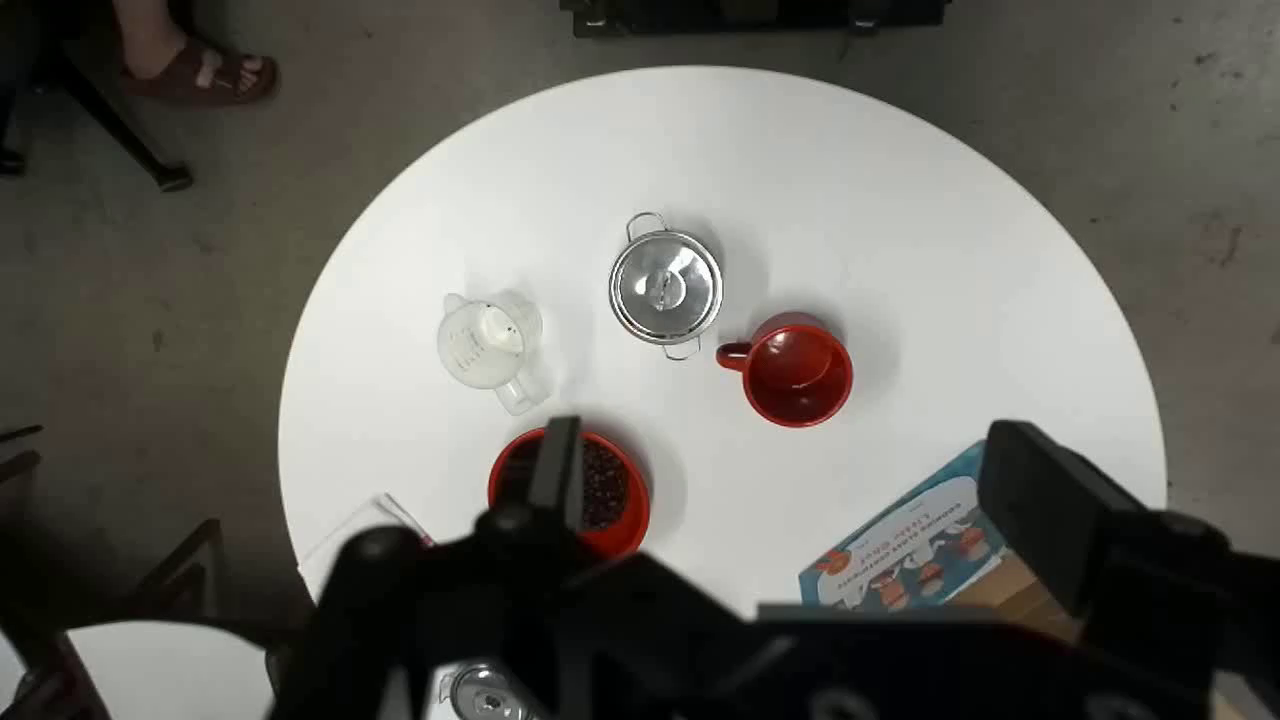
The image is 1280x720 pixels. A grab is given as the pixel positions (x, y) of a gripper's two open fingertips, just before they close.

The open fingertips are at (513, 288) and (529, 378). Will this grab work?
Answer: Yes

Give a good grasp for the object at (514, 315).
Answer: [[479, 290], [529, 373]]

